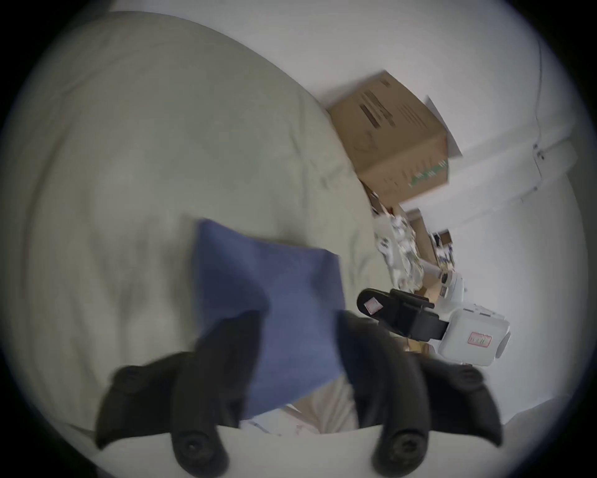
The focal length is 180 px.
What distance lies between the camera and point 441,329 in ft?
0.471

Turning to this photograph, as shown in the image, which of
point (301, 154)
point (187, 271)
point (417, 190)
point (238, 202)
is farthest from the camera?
point (417, 190)

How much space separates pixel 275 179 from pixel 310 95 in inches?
34.89

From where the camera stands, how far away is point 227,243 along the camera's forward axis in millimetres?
171

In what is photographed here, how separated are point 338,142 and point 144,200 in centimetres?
82.7

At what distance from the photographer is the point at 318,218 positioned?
1.132ft

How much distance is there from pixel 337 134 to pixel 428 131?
48.1cm

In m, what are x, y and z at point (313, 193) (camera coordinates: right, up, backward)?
(0.031, 0.097, -0.366)

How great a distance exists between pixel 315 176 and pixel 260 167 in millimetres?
174

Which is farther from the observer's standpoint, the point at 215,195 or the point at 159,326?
the point at 215,195

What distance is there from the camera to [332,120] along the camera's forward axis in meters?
0.909

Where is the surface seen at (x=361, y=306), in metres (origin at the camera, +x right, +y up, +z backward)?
(0.087, -0.093, -0.226)

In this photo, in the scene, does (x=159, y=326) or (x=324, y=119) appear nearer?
(x=159, y=326)

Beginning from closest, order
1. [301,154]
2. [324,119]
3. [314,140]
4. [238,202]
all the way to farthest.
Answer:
[238,202]
[301,154]
[314,140]
[324,119]

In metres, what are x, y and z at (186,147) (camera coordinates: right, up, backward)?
(-0.139, 0.114, -0.172)

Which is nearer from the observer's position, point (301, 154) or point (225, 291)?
point (225, 291)

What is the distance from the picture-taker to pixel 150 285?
0.365 feet

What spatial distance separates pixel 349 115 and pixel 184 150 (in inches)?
39.01

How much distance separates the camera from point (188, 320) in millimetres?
127

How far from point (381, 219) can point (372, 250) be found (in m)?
0.212

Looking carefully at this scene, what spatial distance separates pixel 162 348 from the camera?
0.100 metres

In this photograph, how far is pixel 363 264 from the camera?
44.9 centimetres

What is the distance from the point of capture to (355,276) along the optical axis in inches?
15.34
